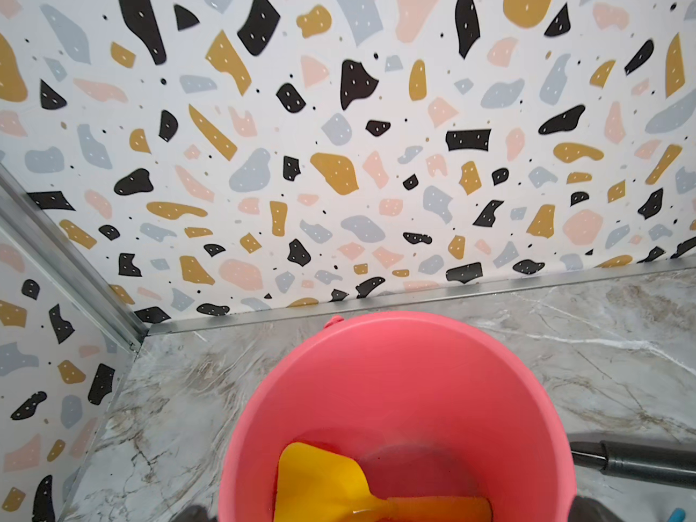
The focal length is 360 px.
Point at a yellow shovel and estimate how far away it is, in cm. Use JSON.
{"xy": [320, 499], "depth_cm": 27.8}
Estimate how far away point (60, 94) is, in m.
0.351
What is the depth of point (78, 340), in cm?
49.4
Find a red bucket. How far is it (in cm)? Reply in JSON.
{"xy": [398, 325], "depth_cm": 28.6}
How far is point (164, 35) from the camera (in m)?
0.328
